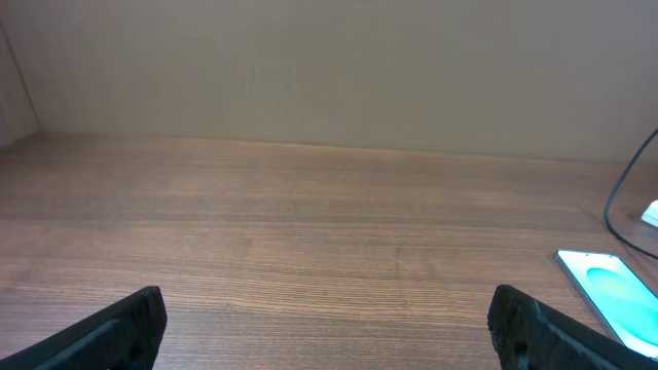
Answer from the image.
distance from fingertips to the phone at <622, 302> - 37.5 centimeters.
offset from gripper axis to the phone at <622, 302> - 28.6 centimeters right, then 17.2 centimeters down.
